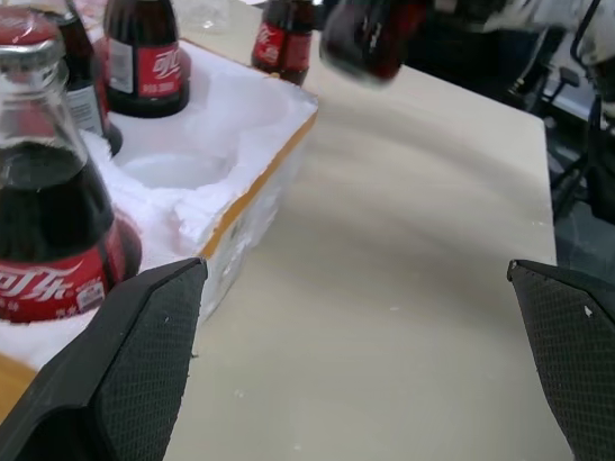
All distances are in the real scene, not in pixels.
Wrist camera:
distance from point column 451, row 2 to point column 537, row 306 is roughly 228mm
The depth of point column 451, row 2 is 258mm.
From where the picture was taken, point column 75, row 351 is about 63mm away.
The extra depth of point column 261, row 300 over point column 50, row 189 is 155mm.
